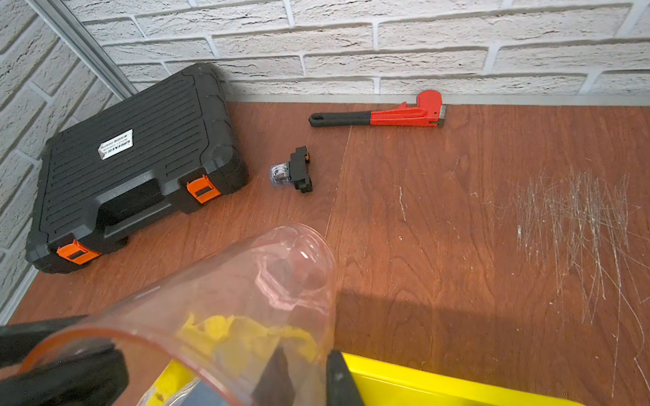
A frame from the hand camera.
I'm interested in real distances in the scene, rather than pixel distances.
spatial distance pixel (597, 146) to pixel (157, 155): 0.645 m.
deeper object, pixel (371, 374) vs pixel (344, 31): Pixel (344, 31).
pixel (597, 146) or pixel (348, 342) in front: Pixel (348, 342).
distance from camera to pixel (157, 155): 0.466 m.
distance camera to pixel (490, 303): 0.357 m.
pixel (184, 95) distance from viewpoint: 0.522 m.
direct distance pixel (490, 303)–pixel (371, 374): 0.185 m.
